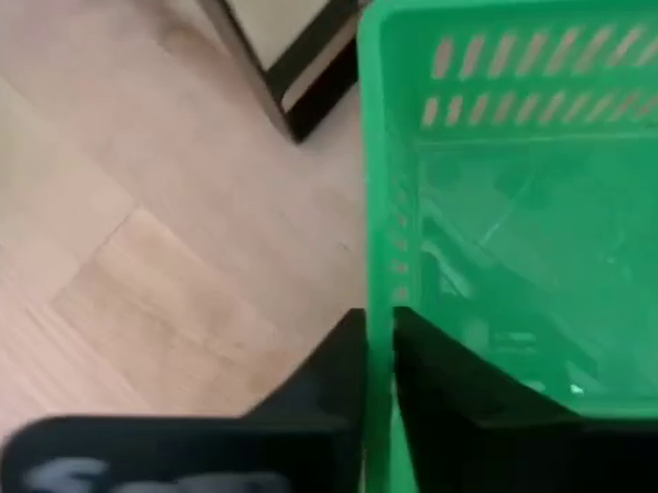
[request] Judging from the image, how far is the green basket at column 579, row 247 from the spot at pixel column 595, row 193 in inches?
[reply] 0.7 inches
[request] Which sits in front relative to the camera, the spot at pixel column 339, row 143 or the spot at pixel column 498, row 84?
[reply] the spot at pixel column 498, row 84
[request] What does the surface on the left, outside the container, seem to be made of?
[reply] It seems to be made of wood or a wood-look material.
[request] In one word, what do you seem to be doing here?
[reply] Grasping
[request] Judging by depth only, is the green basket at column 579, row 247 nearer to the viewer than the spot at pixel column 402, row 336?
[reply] nope
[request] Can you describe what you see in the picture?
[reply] A black gripper is at the near wall of a green slotted container, with a pale wood-look surface and the corner of a dark-framed object beside it.
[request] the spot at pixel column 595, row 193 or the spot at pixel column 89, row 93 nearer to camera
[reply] the spot at pixel column 595, row 193
